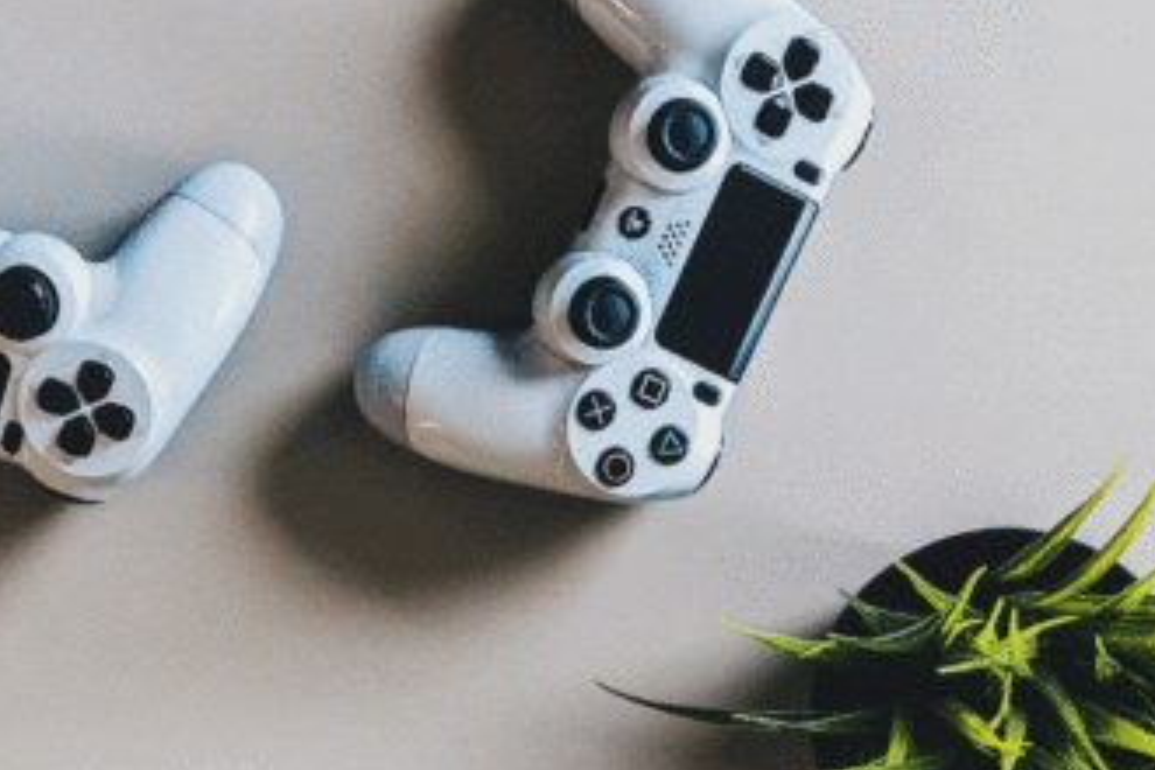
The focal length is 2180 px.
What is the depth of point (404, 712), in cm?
63.0
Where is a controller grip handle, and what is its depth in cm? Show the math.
Location: (190, 285)
Edge pixels: (138, 467), (236, 162)
Span in pixels = √((236 - 138)² + (467 - 162)²) = 320 px
Actual span ≈ 8.8 cm
Distance from the camera = focal length · actual span / span in pixels = 2180 · 8.8 / 320 = 60.0 cm
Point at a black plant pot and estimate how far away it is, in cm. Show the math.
Location: (908, 600)
Edge pixels: (810, 708), (1037, 533)
Span in pixels = √((1037 - 810)² + (708 - 533)²) = 287 px
Actual span ≈ 7.9 cm
Distance from the camera = focal length · actual span / span in pixels = 2180 · 7.9 / 287 = 60.0 cm
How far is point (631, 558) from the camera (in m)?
0.628
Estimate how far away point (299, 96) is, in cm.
61.9
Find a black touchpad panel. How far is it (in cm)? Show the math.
Location: (736, 274)
Edge pixels: (694, 362), (771, 183)
Span in pixels = √((771 - 694)² + (362 - 183)²) = 195 px
Actual span ≈ 5.3 cm
Distance from the camera = focal length · actual span / span in pixels = 2180 · 5.3 / 195 = 59.3 cm
